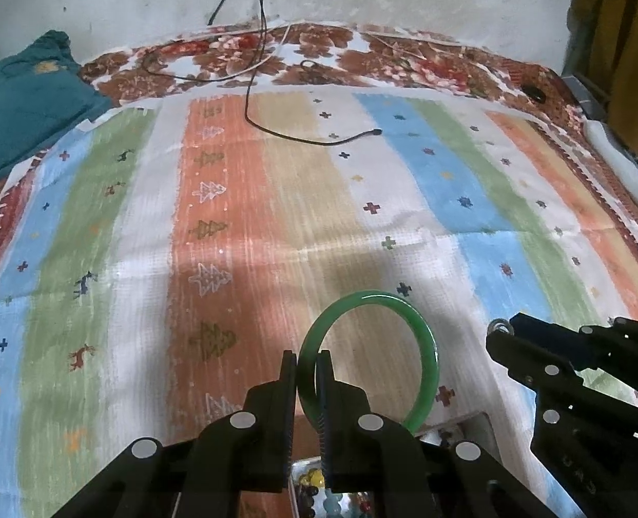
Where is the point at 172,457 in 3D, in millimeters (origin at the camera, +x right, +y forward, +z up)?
(-36, 60, -48)

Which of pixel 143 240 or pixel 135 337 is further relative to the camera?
pixel 143 240

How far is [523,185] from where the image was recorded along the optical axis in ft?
1.524

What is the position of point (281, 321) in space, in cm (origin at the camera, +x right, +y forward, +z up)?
(-3.4, 27.5, -5.5)

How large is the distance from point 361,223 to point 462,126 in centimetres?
39.7

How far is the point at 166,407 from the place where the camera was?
0.210m

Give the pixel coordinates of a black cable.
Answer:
(324,143)

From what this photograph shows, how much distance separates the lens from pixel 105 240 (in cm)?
30.4

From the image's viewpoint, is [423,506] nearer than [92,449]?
Yes

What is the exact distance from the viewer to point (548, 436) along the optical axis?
74mm

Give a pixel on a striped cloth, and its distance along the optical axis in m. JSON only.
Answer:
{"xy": [146, 255], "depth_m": 0.297}

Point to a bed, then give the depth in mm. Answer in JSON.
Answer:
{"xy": [531, 80], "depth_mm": 772}

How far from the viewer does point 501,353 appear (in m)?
0.135

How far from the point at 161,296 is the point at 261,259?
10.6 centimetres

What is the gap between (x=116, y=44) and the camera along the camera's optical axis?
24.26 inches

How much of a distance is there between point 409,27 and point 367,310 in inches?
37.36

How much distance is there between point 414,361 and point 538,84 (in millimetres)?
1092

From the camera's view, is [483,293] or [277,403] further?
[483,293]

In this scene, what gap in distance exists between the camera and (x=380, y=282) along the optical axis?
311mm

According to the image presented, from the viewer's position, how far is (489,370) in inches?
10.14
